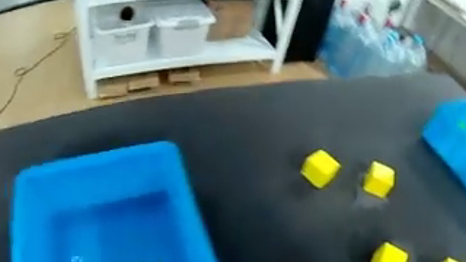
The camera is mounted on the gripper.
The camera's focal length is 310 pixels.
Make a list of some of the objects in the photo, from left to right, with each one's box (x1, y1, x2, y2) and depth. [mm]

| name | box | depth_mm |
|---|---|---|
| white plastic storage box | [90, 6, 153, 67] | 1229 |
| white storage shelf | [95, 32, 275, 80] | 1745 |
| yellow cube | [301, 150, 341, 188] | 381 |
| yellow cube | [364, 162, 395, 198] | 394 |

